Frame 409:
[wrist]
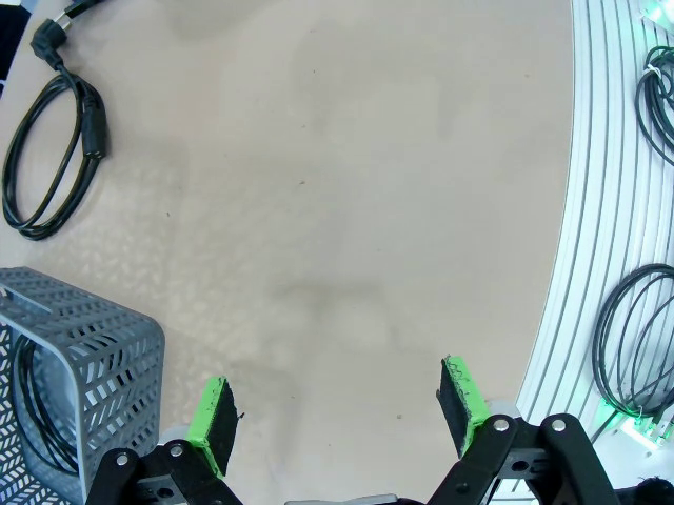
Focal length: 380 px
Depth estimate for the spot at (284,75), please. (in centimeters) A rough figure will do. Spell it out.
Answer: Twenty-seven centimetres.
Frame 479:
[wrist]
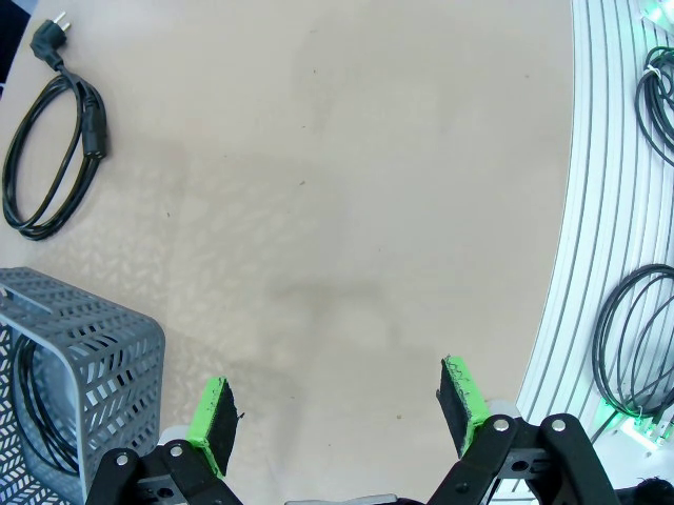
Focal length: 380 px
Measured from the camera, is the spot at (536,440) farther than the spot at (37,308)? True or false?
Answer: False.
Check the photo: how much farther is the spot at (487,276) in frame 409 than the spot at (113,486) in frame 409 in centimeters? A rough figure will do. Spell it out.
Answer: Twenty-one centimetres.
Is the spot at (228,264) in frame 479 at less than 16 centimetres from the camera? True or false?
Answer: False.
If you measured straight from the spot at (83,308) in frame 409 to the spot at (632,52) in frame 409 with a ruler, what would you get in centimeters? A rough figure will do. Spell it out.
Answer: Seventy-four centimetres.
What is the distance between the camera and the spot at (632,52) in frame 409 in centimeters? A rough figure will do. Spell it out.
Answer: Thirty-eight centimetres.
